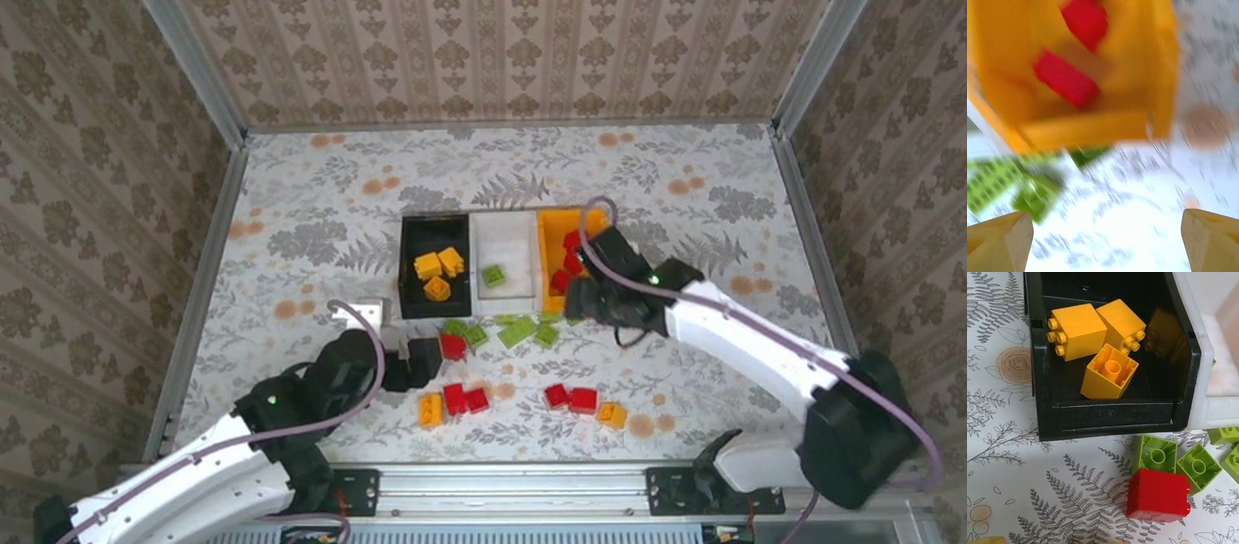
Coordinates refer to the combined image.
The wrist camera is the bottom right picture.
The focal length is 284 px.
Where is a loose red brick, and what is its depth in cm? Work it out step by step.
Pixel: (1158, 495)
Endpoints: (1128, 492), (1187, 499)
Size in the image = sqrt((1187 - 1128)^2 + (499 - 492)^2) = 59 px
True size ≈ 4.6 cm
Depth = focal length * true size / size in the image = 284 * 4.6 / 59 = 22.1 cm
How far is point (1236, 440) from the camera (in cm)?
28.1
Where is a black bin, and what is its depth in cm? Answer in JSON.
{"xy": [1113, 411], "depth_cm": 21.3}
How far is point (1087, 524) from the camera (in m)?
0.213
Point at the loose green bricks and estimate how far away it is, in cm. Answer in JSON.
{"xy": [1231, 456], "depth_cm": 27.0}
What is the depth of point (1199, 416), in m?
0.239
